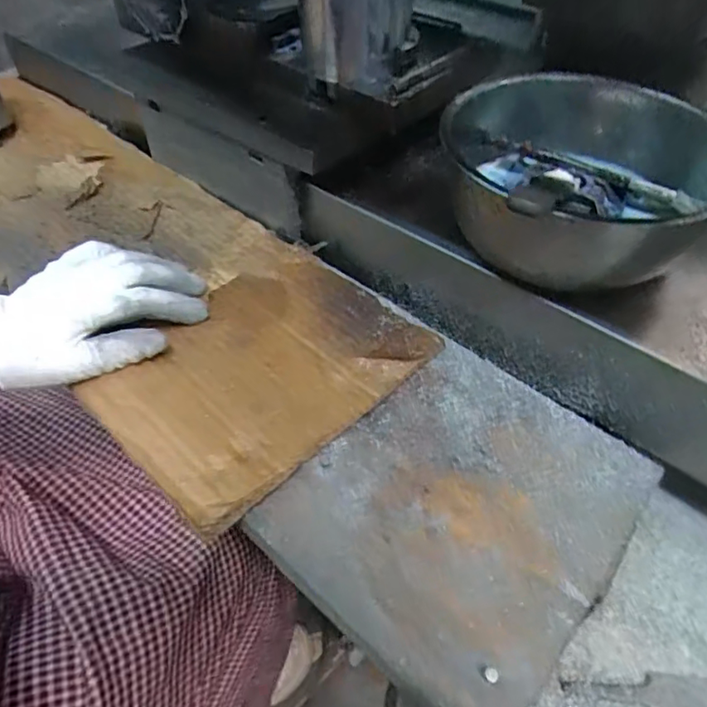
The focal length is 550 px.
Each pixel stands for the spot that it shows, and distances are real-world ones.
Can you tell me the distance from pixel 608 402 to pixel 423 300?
0.505 ft

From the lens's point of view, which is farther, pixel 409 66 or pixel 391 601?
pixel 409 66

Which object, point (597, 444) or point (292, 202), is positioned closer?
point (597, 444)

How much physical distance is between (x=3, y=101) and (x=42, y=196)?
0.192 m

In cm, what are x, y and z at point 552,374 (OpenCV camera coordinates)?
(14.2, 1.5, 39.7)

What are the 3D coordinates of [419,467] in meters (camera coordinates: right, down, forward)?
(0.041, 0.070, 0.343)

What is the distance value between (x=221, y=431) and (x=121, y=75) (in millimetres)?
461

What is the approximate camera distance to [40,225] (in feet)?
1.663

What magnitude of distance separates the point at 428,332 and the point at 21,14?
700 millimetres

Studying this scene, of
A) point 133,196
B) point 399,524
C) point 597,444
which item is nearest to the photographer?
point 399,524

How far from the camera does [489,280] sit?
0.394 m

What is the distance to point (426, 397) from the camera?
38.2 centimetres

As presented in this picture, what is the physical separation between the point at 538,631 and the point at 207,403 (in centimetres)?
23.1

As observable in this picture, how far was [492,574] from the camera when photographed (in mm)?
301

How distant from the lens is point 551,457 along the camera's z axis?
0.350 metres

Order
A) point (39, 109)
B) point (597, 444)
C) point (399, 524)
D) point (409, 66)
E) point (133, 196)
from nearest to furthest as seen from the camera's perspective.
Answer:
point (399, 524) < point (597, 444) < point (409, 66) < point (133, 196) < point (39, 109)

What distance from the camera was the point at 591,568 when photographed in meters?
0.305

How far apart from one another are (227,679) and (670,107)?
2.002ft

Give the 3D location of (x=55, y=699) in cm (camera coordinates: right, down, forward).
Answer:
(-19.8, 22.9, 37.3)

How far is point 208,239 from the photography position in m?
0.492

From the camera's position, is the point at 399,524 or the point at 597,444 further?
the point at 597,444

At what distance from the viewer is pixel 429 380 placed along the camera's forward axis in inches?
15.43

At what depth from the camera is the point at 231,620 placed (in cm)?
51.0
